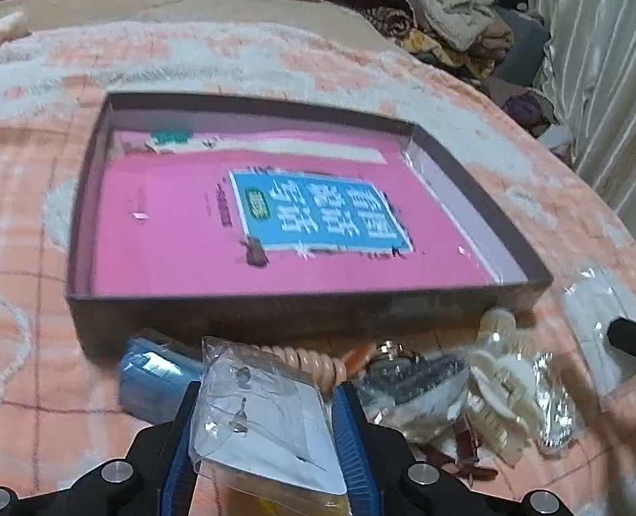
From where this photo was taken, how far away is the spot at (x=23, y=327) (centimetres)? Roughly 16.3 centimetres.
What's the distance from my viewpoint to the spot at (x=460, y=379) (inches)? Roughly 7.3 inches.
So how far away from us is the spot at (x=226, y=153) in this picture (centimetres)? Roughly 32.3 centimetres.
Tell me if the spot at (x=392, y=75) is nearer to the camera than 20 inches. No.
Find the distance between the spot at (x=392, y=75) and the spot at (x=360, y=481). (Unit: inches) Roughly 29.8 inches.
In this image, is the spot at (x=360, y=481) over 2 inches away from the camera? Yes.
